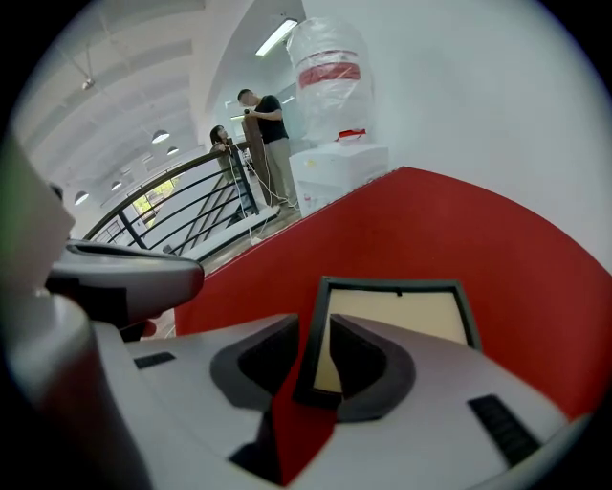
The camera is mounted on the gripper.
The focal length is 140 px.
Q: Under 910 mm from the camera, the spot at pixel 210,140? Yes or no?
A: No.
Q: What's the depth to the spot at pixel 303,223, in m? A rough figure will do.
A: 0.26 m.
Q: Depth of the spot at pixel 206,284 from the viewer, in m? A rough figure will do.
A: 0.19 m.
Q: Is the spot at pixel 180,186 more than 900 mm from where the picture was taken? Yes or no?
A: Yes.
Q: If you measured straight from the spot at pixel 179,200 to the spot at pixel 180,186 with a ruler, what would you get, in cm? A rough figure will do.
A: 17 cm.
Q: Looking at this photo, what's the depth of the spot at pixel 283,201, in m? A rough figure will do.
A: 2.23 m.
